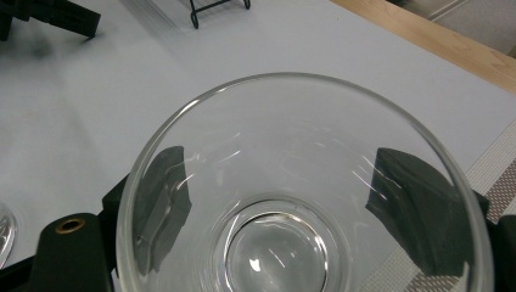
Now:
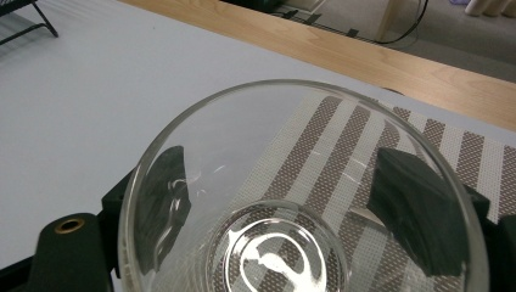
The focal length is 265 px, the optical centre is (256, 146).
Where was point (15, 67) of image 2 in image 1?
[215, 30]
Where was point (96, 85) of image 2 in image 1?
[288, 63]
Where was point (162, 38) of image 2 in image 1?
[346, 31]
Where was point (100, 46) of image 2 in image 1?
[287, 26]
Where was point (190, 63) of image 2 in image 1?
[377, 63]
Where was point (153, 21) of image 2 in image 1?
[336, 12]
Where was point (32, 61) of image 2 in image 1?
[229, 27]
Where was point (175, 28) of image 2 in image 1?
[359, 24]
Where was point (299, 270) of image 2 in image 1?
out of view
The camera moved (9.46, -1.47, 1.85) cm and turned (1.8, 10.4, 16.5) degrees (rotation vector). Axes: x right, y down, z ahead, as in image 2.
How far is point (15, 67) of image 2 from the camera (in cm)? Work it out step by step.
Match in image 1: (215, 30)
Lens distortion: small
Without the rotation = (215, 30) rotated by (-1.8, -10.4, -16.5) degrees = (133, 58)
Disparity in x = 133 - 15 = 118 px
Pixels from centre = 133 - 256 = -123 px
Depth = (focal length · move right - pixels from centre · move ahead) / disparity = (265 · 9.46 - (-123) · 1.85) / 118 = (2506.9 - (-227.55)) / 118 = 2734.45 / 118 = 23.2 cm
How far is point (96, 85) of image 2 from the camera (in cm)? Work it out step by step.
Match in image 1: (288, 63)
Lens distortion: small
Without the rotation = (288, 63) rotated by (-1.8, -10.4, -16.5) degrees = (217, 73)
Disparity in x = 217 - 96 = 121 px
Pixels from centre = 217 - 256 = -39 px
Depth = (focal length · move right - pixels from centre · move ahead) / disparity = (265 · 9.46 - (-39) · 1.85) / 121 = (2506.9 - (-72.15)) / 121 = 2579.05 / 121 = 21.3 cm
